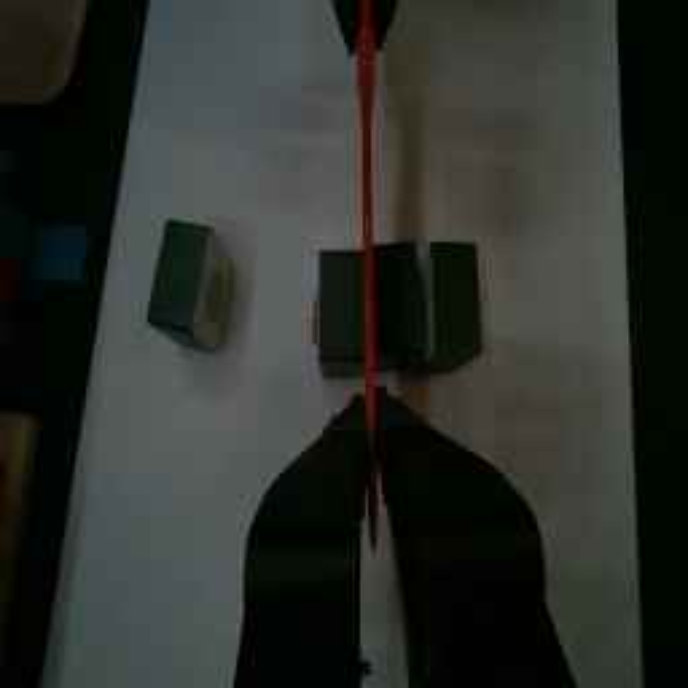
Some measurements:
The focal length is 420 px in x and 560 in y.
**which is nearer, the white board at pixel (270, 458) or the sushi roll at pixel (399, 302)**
The sushi roll.

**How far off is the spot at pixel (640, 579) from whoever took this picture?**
19.0 cm.

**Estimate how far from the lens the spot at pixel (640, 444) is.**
19.8 cm.

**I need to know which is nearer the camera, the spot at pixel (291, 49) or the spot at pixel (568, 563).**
The spot at pixel (568, 563).

